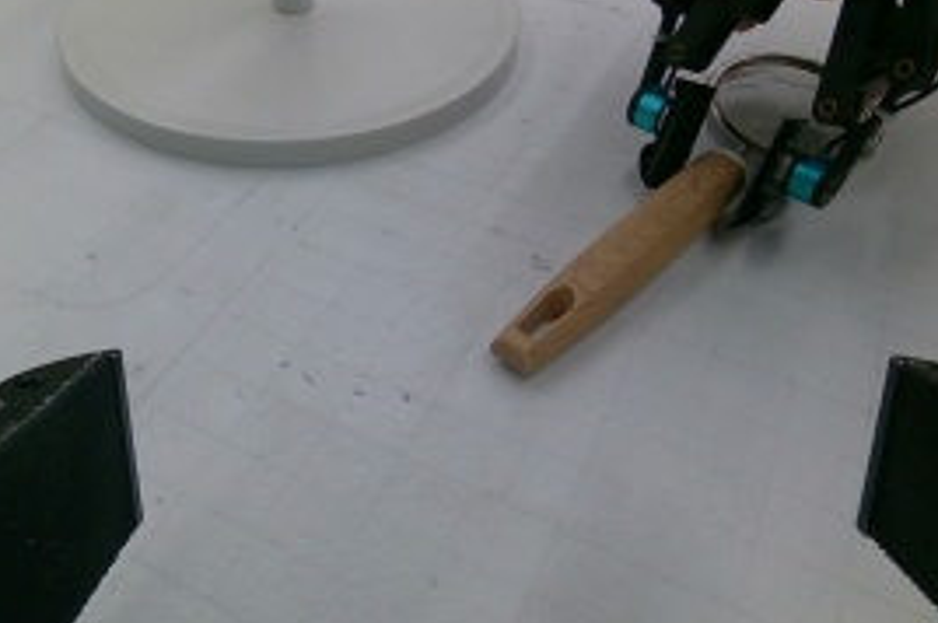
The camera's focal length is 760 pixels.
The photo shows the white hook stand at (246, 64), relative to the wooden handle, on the left.
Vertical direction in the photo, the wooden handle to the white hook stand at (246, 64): up.
